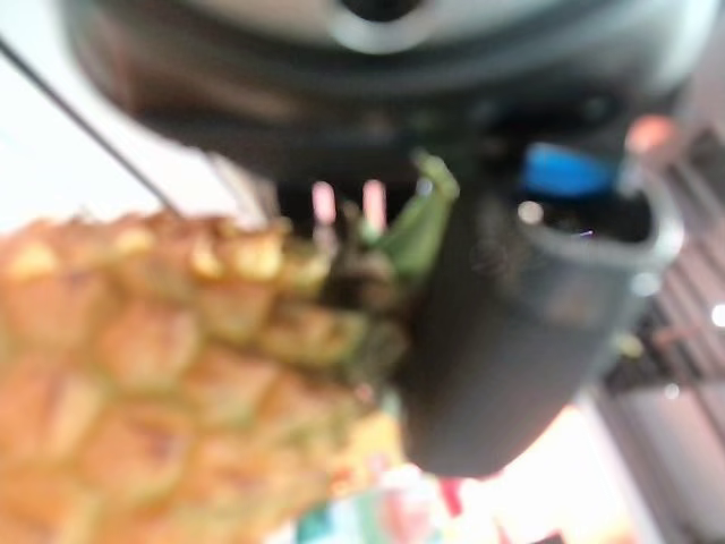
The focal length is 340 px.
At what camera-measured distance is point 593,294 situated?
0.058 meters

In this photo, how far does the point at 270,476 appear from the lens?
0.065 meters

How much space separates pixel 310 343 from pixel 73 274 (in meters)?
0.051

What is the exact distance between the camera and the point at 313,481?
0.231ft

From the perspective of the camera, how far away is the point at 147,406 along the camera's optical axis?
0.201ft

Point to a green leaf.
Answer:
(419, 221)

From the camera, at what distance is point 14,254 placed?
0.071 meters

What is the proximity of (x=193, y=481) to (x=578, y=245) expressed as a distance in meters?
0.077

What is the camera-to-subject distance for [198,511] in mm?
65

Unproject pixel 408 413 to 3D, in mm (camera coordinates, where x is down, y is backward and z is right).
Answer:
(29, -79, 7)

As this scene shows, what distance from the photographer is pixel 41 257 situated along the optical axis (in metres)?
0.071

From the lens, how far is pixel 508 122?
0.205ft

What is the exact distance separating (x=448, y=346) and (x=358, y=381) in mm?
20

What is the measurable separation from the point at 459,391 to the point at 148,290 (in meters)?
0.066

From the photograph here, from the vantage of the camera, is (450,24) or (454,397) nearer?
(450,24)

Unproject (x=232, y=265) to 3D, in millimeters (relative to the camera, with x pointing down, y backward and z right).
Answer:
(-4, -67, -28)
